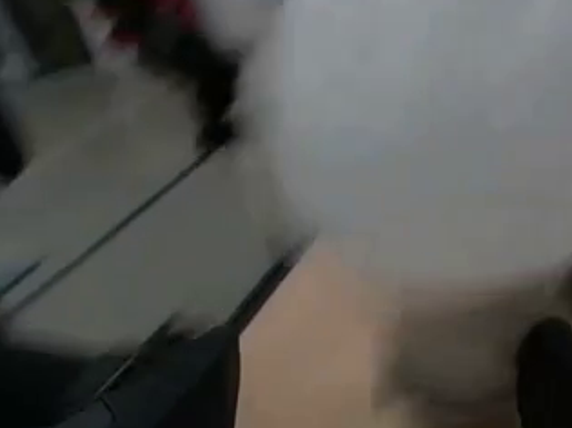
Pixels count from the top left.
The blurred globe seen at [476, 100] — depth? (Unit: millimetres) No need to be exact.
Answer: Approx. 85 mm.
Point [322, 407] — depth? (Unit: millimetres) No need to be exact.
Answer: Approx. 321 mm.
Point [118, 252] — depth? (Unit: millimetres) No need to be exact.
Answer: Approx. 2324 mm.
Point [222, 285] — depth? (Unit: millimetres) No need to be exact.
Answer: Approx. 1855 mm.
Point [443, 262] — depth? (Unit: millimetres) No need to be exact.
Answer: Approx. 86 mm.
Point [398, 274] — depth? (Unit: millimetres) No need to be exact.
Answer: Approx. 88 mm.
